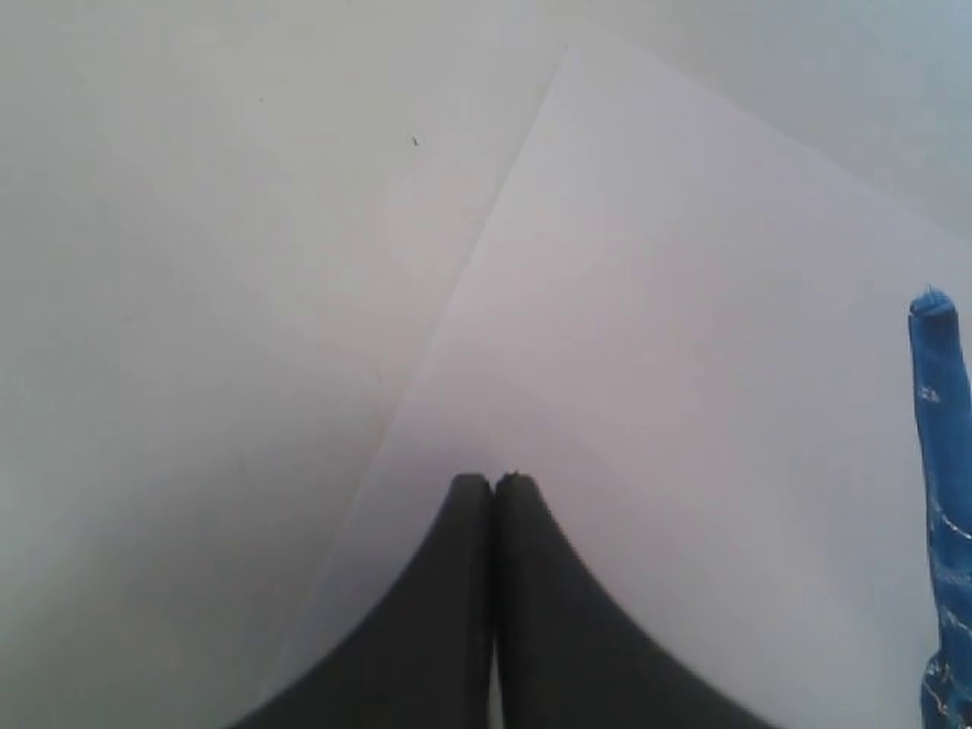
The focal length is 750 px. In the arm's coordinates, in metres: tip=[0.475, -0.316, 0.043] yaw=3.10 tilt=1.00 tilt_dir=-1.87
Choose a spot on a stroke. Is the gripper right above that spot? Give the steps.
Stroke: at (943, 457)
Spot straight below the gripper: (473, 547)
Error right in the image ≈ 0.113 m
Error up in the image ≈ 0.033 m
Image right, in the arm's axes = (cos(yaw), sin(yaw)) = (cos(3.10), sin(3.10)) = (-0.999, 0.042)
Image up, in the arm's axes = (-sin(yaw), cos(yaw)) = (-0.042, -0.999)
Move = error right × image right + error up × image up = 0.113 × (-0.999, 0.042) + 0.033 × (-0.042, -0.999) = (-0.114, -0.028) m
Goal = tip + move = (0.475, -0.316) + (-0.114, -0.028) = (0.361, -0.344) m
Length of the move = √((-0.114)² + (-0.028)²) = 0.117 m
Lined up (within 0.02 m)? 0.117 ≥ 0.02, so no
